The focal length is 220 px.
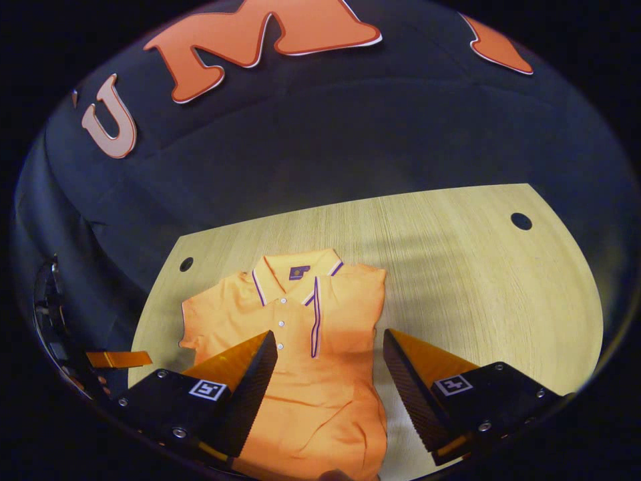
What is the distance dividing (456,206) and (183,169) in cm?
62.6

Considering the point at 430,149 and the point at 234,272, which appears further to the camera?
the point at 234,272

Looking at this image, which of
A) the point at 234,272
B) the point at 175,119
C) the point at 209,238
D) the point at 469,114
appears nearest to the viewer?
the point at 469,114

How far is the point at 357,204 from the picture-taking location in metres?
0.486

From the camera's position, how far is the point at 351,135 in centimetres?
33.9

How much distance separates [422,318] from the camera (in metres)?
0.254

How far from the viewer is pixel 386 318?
275mm

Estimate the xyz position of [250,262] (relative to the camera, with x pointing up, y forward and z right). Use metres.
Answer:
(-0.055, 0.450, -0.153)

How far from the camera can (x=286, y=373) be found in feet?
0.797

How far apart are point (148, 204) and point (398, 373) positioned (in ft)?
2.416

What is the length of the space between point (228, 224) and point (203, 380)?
593mm

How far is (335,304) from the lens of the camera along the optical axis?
315mm

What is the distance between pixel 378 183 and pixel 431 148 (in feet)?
0.481

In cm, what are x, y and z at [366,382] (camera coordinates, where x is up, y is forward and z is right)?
(-20.3, 21.1, 5.8)

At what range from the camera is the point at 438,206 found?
1.328 ft

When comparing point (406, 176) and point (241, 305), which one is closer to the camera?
point (241, 305)

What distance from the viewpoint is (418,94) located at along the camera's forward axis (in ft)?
0.788

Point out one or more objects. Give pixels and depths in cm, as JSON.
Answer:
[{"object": "table", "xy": [461, 280], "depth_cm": 27.5}, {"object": "shirt", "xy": [295, 328], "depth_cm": 30.4}]
